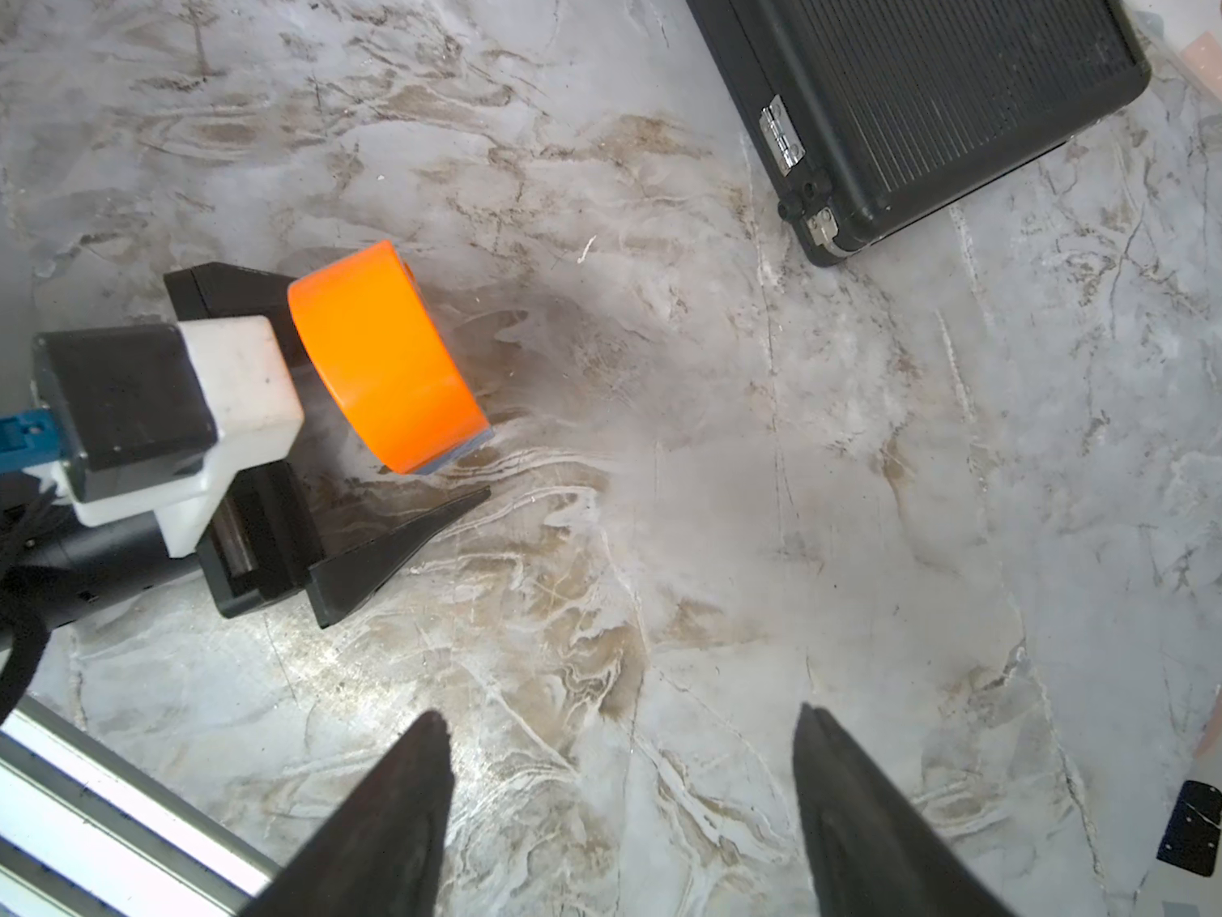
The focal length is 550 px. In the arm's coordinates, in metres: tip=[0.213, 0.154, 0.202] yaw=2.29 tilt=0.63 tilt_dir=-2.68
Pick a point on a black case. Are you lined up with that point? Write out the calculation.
Black case: pixel (912, 64)
Where the gripper would land, going straight down: (564, 589)
Error right in the image ≈ 0.166 m
Error up in the image ≈ 0.247 m
Image right, in the arm's axes = (cos(yaw), sin(yaw)) = (cos(2.29), sin(2.29)) = (-0.659, 0.752)
Image up, in the arm's axes = (-sin(yaw), cos(yaw)) = (-0.752, -0.659)
Move = error right × image right + error up × image up = 0.166 × (-0.659, 0.752) + 0.247 × (-0.752, -0.659) = (-0.295, -0.038) m
Goal = tip + move = (0.213, 0.154) + (-0.295, -0.038) = (-0.082, 0.116) m
Distance to move = √((-0.295)² + (-0.038)²) = 0.297 m
Lined up (within 0.02 m)? 0.297 ≥ 0.02, so no
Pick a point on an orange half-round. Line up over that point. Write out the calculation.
Orange half-round: pixel (389, 372)
Where the gripper would land, going straight down: (564, 589)
Error right in the image ≈ -0.059 m
Error up in the image ≈ 0.072 m
Image right, in the arm's axes = (cos(yaw), sin(yaw)) = (cos(2.29), sin(2.29)) = (-0.659, 0.752)
Image up, in the arm's axes = (-sin(yaw), cos(yaw)) = (-0.752, -0.659)
Move = error right × image right + error up × image up = -0.059 × (-0.659, 0.752) + 0.072 × (-0.752, -0.659) = (-0.015, -0.092) m
Goal = tip + move = (0.213, 0.154) + (-0.015, -0.092) = (0.198, 0.062) m
Distance to move = √((-0.015)² + (-0.092)²) = 0.093 m
Lined up before the move (within 0.02 m)? 0.093 ≥ 0.02, so no
